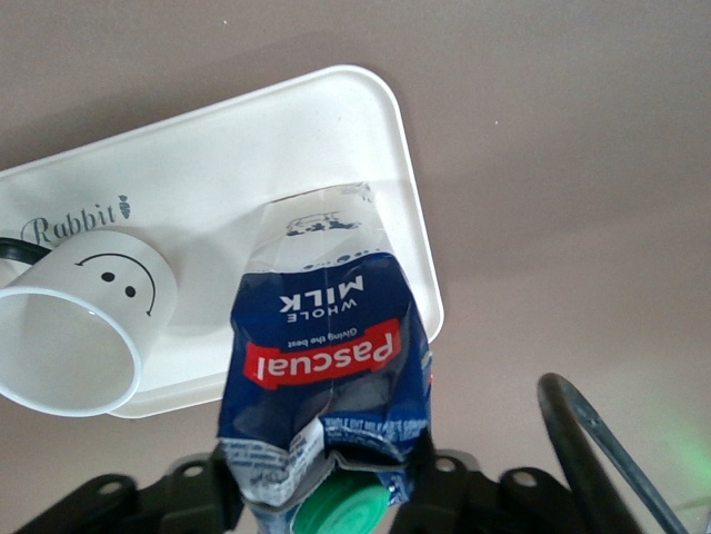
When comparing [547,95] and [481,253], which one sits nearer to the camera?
[547,95]

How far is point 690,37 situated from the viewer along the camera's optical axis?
257 millimetres

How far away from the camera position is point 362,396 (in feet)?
0.418

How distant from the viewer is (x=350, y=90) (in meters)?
0.258

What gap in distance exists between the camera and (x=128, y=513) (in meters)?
0.102

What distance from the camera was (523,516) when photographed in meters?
0.096

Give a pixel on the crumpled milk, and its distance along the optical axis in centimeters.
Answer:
[323,346], 14.8 centimeters

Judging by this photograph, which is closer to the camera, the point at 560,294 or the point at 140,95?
the point at 140,95

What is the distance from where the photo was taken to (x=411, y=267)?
324 millimetres

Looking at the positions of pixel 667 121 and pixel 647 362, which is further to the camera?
pixel 647 362

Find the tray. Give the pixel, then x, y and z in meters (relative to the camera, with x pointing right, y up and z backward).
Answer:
(279, 146), at (-0.050, 0.078, -0.273)

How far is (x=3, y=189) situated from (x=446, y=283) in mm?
312

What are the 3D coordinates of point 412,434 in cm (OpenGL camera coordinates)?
(1.6, -4.8, -12.5)

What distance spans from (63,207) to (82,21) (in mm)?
115

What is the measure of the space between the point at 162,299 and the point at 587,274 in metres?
0.317

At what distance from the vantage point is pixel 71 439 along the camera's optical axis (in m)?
0.392

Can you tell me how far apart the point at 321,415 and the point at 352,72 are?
206mm

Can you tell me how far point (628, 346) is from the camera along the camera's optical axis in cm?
37.8

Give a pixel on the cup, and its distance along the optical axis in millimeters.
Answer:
[79, 335], 282 millimeters

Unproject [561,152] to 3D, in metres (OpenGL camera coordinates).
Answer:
(0.138, 0.078, -0.289)
